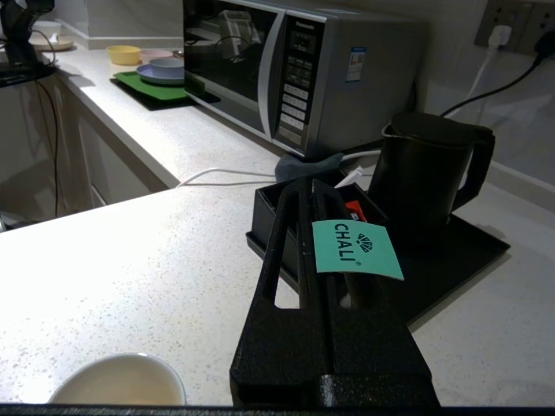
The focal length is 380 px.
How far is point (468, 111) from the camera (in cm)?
80.5
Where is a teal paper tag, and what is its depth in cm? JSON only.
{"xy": [352, 243], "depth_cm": 9.5}
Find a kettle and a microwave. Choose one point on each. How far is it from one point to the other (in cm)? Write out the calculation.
Kettle: at (429, 145), depth ≈ 47.8 cm
Microwave: at (301, 67), depth ≈ 66.3 cm
Gap in the image plane ≈ 22.9 cm
Depth gap = 66.3 - 47.8 = 18.5 cm
Total distance = sqrt(gap in the image plane^2 + depth gap^2) = sqrt(22.9^2 + 18.5^2) = 29.4 cm
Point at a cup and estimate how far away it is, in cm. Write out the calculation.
Location: (129, 379)
Edges: (67, 379), (180, 379)
Size in the image = 180 - 67 = 113 px
Real size ≈ 7.6 cm
Distance from the camera = focal length * real size / size in the image = 380 * 7.6 / 113 = 25.6 cm
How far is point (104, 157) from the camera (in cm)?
111.1
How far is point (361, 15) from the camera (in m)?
0.687
